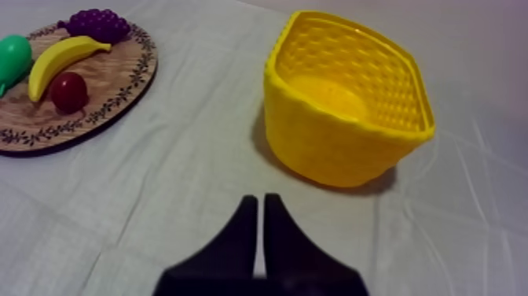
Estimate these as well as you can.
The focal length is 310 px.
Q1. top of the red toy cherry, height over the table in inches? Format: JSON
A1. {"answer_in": 1.7}

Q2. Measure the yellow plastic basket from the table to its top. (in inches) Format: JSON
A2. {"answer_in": 4.2}

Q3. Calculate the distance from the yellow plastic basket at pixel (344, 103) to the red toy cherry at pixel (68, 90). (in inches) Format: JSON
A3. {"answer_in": 14.5}

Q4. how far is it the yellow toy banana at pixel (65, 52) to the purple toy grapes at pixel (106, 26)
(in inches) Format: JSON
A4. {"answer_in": 2.9}

